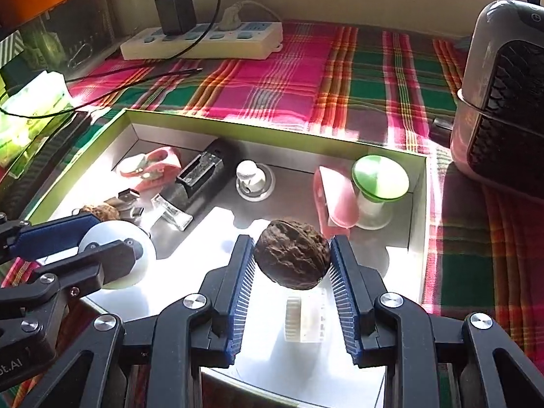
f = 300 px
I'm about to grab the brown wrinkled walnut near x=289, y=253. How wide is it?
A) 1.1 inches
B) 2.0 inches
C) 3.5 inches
A
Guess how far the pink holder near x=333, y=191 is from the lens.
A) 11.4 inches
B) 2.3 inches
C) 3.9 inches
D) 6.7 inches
D
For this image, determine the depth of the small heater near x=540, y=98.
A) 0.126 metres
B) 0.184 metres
A
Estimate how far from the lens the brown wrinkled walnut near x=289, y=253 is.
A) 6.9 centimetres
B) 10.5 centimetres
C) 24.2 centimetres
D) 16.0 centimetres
B
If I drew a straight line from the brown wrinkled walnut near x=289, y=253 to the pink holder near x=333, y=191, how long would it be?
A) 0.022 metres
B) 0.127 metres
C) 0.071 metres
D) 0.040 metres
C
